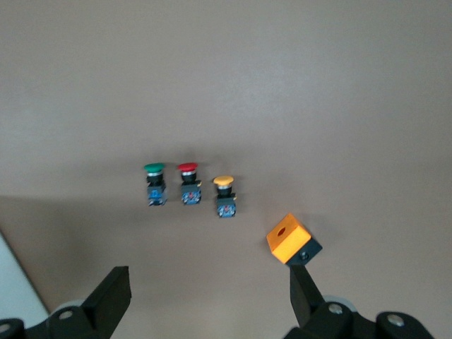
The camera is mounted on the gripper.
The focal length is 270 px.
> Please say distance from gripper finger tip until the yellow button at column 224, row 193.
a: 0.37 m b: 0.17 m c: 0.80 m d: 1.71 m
a
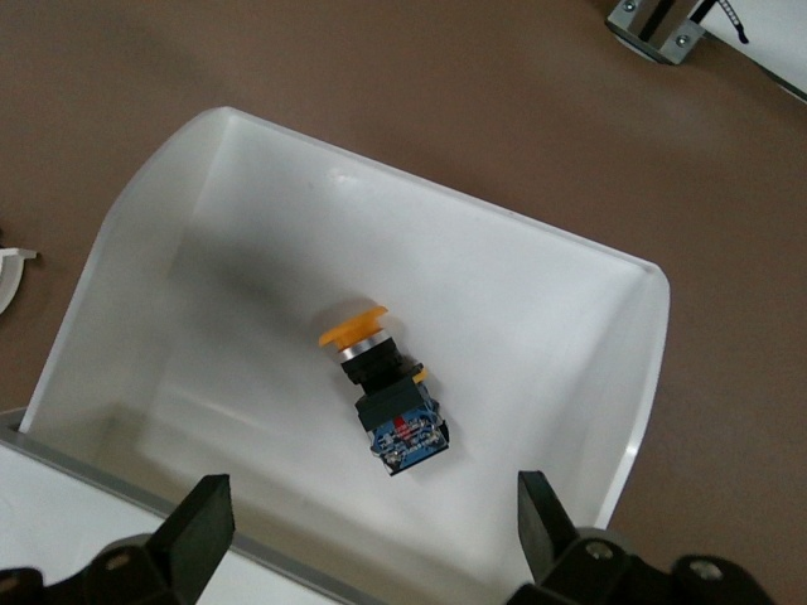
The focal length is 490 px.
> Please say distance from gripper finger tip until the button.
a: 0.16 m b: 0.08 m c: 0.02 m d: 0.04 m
b
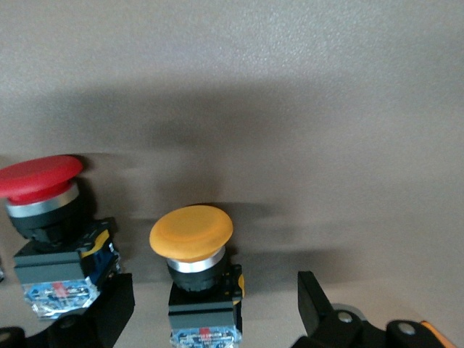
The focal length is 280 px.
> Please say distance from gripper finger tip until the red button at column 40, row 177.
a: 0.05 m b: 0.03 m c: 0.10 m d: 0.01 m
c
